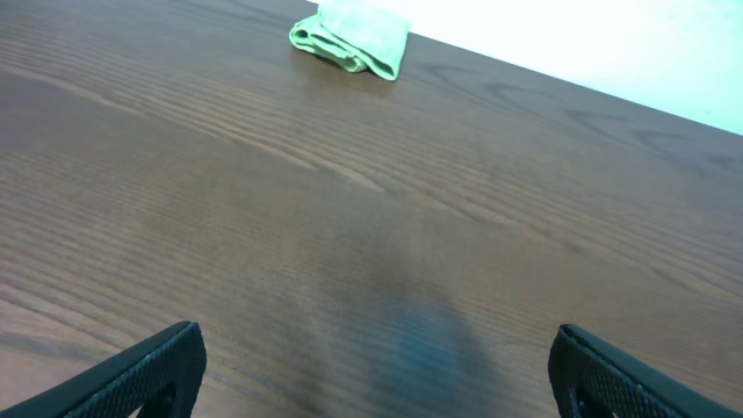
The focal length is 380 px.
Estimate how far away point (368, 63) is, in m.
0.438
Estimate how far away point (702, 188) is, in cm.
43.1
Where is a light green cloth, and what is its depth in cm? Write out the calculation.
Position in the image: (354, 34)
Opposite edges: (308, 18), (401, 53)
Apparent size = √((401 - 308)² + (53 - 18)²) = 99 px
Actual size ≈ 11.7 cm
Distance from the camera = focal length × actual size / apparent size = 380 × 11.7 / 99 = 44.9 cm
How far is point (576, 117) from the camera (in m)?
0.486
